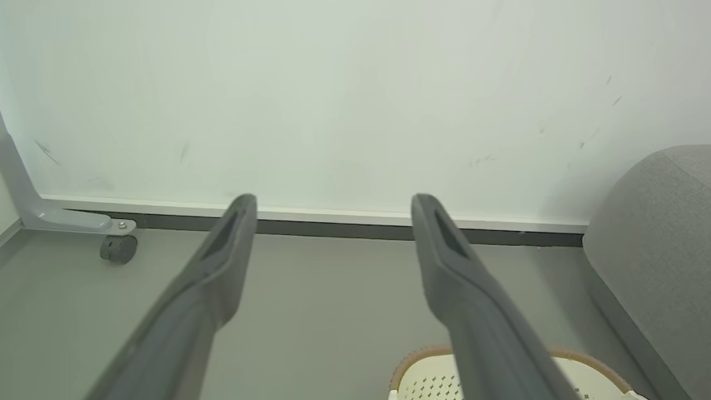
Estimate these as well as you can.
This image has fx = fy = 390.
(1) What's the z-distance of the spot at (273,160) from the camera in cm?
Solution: 74.5
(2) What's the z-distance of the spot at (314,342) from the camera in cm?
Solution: 64.9
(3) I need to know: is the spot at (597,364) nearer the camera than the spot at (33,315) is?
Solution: Yep.
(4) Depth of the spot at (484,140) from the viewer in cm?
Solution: 75.2
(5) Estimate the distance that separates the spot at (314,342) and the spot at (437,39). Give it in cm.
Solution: 54.3
